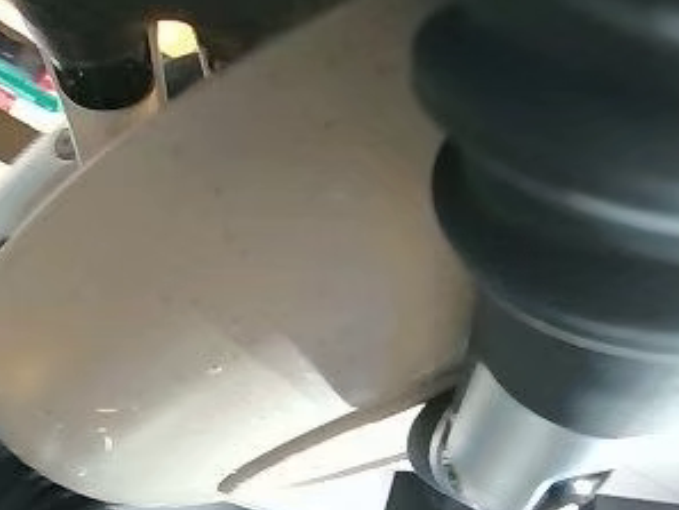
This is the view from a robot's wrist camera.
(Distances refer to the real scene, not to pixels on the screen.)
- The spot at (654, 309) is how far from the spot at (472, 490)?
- 2.2 in
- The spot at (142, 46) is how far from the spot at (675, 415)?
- 3.2 in
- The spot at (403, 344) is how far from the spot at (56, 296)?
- 2.1 in
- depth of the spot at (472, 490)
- 4.3 in
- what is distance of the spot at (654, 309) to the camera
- 2.5 in
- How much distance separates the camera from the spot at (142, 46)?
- 4.1 in
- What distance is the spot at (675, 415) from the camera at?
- 3.1 in
